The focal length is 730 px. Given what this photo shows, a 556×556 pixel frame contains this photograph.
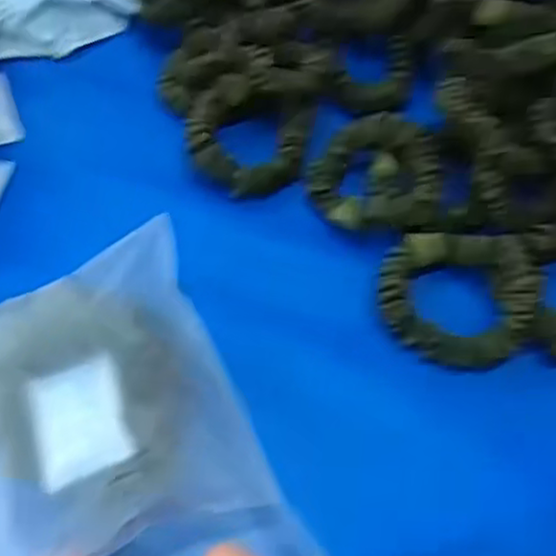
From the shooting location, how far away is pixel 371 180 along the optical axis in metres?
0.368

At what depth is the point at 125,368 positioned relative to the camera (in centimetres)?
27.7

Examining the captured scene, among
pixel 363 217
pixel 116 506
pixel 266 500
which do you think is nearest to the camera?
pixel 116 506

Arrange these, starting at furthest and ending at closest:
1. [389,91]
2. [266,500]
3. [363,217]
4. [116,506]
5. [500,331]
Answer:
[389,91], [363,217], [500,331], [266,500], [116,506]

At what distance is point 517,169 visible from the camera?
0.345 meters

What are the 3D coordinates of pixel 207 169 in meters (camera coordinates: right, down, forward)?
(-0.035, -0.053, 0.365)

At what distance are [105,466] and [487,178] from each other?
21.2 centimetres

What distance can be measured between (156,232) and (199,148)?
2.24 inches

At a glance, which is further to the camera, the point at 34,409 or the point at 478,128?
the point at 478,128

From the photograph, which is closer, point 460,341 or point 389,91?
point 460,341

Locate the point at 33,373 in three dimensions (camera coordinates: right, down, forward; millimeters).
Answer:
(-95, 37, 280)

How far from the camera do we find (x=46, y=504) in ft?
0.817

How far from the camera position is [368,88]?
0.391 meters

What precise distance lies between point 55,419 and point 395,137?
0.204 metres

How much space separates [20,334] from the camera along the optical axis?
0.950ft

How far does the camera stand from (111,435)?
264 millimetres

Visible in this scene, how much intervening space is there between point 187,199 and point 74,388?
0.124 metres

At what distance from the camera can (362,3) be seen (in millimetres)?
398

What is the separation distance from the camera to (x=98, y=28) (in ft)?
1.398

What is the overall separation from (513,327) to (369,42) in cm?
19.7

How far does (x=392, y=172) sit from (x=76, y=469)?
0.205 m

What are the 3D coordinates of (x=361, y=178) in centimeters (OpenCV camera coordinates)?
(4.2, -5.0, 37.0)

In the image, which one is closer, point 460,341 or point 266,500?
point 266,500
